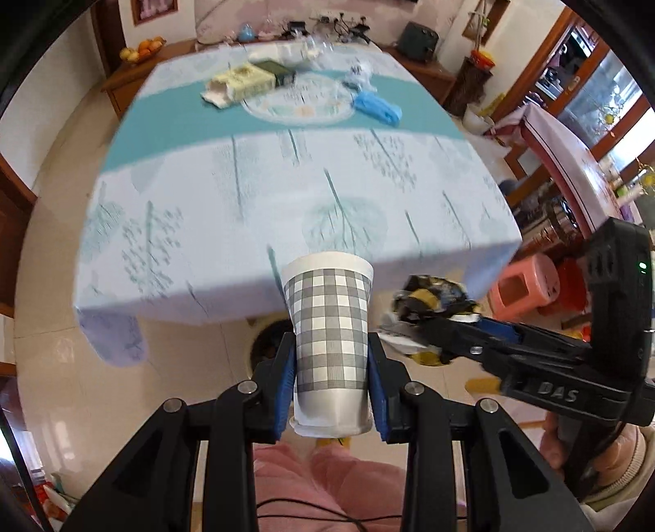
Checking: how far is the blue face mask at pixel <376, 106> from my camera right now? 33.9 cm
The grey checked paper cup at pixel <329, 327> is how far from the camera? 10.3 cm
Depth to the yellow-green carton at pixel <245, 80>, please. 30.3 cm
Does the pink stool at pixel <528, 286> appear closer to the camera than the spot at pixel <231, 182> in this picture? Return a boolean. false
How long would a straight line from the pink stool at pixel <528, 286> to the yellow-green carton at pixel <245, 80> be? 116.3 cm
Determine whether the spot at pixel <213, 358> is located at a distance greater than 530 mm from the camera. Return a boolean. true
